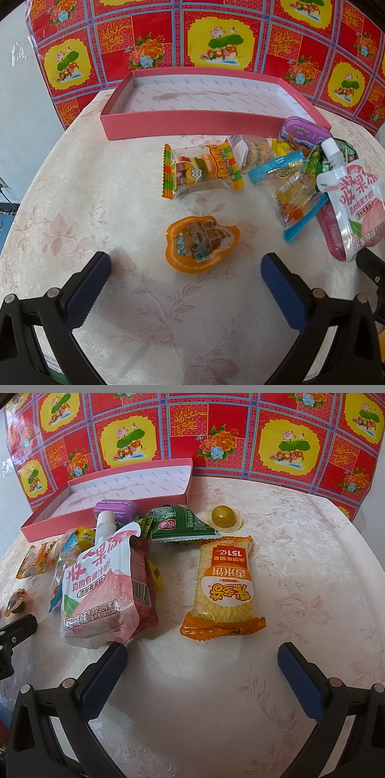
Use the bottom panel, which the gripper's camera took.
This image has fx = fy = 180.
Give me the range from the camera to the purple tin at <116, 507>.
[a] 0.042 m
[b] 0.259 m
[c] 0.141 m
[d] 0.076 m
c
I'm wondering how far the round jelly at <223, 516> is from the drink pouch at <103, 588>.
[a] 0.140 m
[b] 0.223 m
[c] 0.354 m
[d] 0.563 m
a
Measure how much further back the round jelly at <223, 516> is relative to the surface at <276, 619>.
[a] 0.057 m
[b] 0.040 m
a
